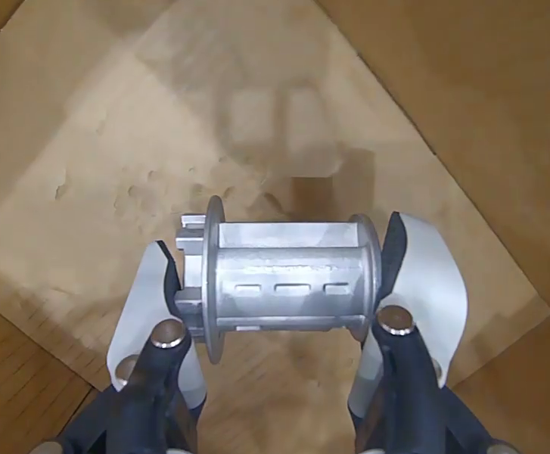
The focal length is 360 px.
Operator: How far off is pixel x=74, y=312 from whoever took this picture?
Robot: 20.1 centimetres
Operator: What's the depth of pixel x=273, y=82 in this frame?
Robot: 17.1 centimetres
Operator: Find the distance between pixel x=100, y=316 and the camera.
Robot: 20.2 centimetres
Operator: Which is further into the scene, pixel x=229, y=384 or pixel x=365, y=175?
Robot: pixel x=229, y=384
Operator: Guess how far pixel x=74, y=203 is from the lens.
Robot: 18.8 centimetres
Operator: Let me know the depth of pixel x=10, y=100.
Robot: 17.4 centimetres
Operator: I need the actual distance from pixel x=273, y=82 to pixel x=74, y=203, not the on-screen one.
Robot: 11.6 centimetres
